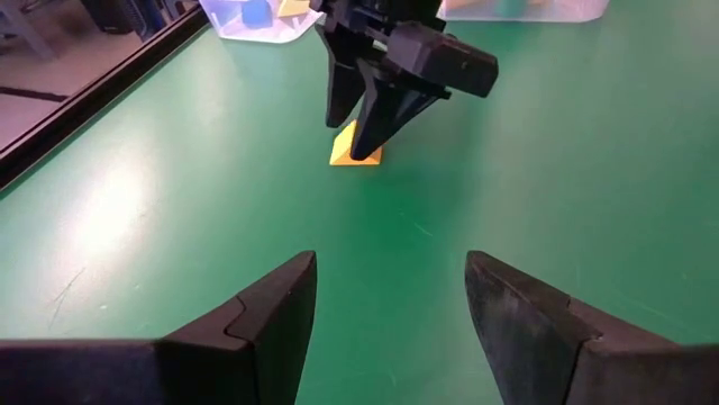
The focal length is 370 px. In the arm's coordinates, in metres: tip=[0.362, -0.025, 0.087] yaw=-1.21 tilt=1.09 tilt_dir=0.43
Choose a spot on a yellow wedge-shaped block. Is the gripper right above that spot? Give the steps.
Yellow wedge-shaped block: at (340, 159)
Spot straight below the gripper: (409, 375)
Gap right in the image: about -0.039 m
Gap up in the image: about 0.160 m
Image right, in the arm's axes = (cos(yaw), sin(yaw)) = (cos(-1.21), sin(-1.21)) = (0.353, -0.936)
Image up, in the arm's axes = (-sin(yaw), cos(yaw)) = (0.936, 0.353)
Move = gap right * image right + gap up * image up = -0.039 * (0.353, -0.936) + 0.160 * (0.936, 0.353) = (0.136, 0.093) m
Target = tip + move = (0.362, -0.025) + (0.136, 0.093) = (0.498, 0.068) m
Length of the move = sqrt(0.136^2 + 0.093^2) = 0.165 m
Lined up (within 0.02 m)? 0.165 >= 0.02, so no
